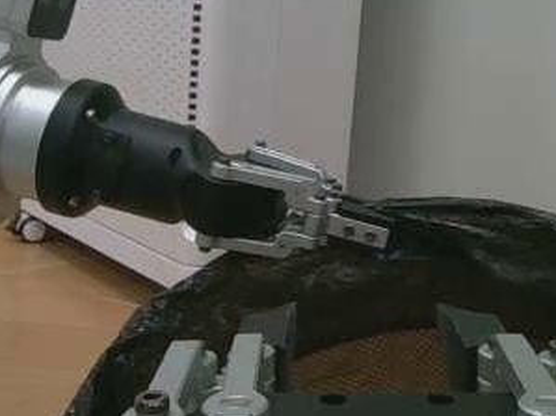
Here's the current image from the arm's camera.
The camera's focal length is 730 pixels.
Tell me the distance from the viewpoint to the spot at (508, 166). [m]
About 1.128 meters.

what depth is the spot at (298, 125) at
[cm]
Depth: 103.3 centimeters.

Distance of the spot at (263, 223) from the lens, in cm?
Approximately 33.9 centimeters.

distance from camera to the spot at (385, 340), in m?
I'd estimate 0.362 meters.

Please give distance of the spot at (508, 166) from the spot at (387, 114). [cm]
26.5 centimeters

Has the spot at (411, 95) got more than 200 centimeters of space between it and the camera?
no

